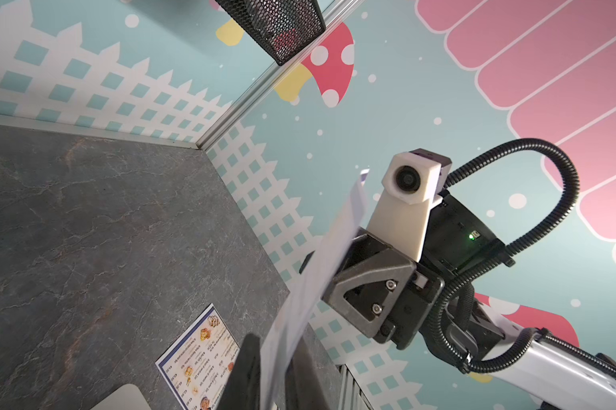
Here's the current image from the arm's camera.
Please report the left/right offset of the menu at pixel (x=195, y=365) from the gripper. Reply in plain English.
Around 108 mm left.

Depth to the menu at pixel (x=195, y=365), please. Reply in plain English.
It's 393 mm away.

